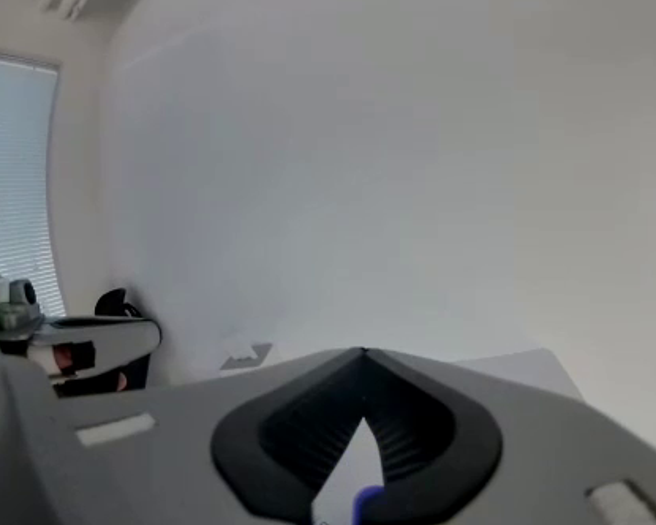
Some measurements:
### What's the camera's distance to the spot at (162, 113)?
About 0.672 meters.

### If you stretched a string from the spot at (378, 302) straight to the spot at (162, 113), how long would it be?
About 0.931 meters.

### Please report the distance between the lens and the spot at (326, 256).
About 0.523 meters.

### The spot at (152, 214) nearer to the lens than the spot at (580, 264)? (yes/no)
No.

### The spot at (199, 367) vs the spot at (275, 29): is the first one farther from the camera? (yes/no)
Yes.

### What distance is the spot at (378, 302) from the camera at?
About 0.498 meters.

### What distance separates the spot at (199, 367) from the spot at (275, 29)?
About 1.079 meters.

